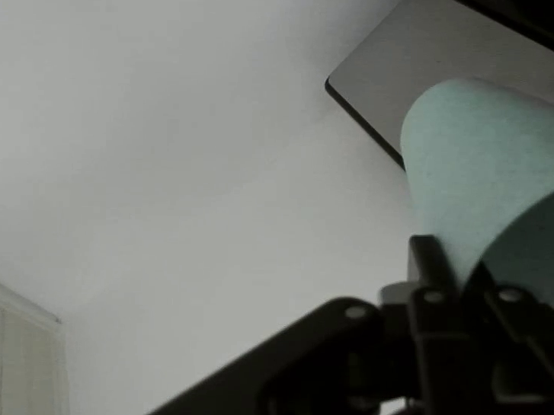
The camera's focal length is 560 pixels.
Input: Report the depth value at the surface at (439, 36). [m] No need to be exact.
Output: 0.63
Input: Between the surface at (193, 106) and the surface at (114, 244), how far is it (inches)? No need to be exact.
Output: 9
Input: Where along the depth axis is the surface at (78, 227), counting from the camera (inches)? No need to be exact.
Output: 31
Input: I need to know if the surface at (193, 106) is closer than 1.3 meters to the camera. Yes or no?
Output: yes
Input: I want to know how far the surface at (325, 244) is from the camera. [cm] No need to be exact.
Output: 73
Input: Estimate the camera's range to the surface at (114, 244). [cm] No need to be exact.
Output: 83
